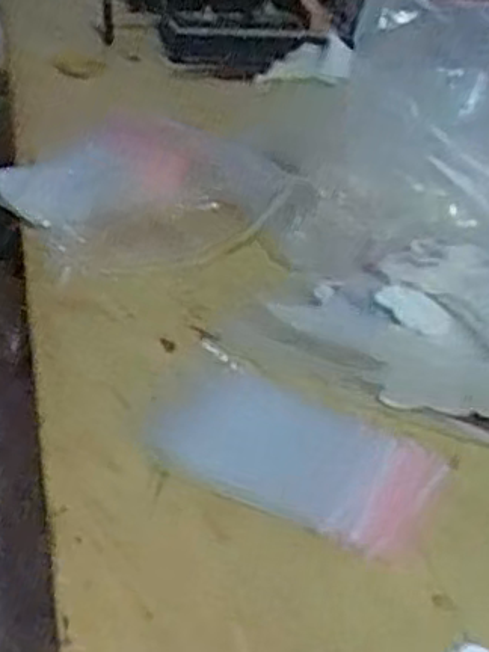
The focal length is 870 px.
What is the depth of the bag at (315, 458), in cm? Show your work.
Edges: (165, 403), (422, 516)
Actual size ≈ 13.3 cm
Size in the image = √((422 - 165)² + (516 - 403)²) = 281 px
Distance = focal length × actual size / size in the image = 870 × 13.3 / 281 = 41.2 cm
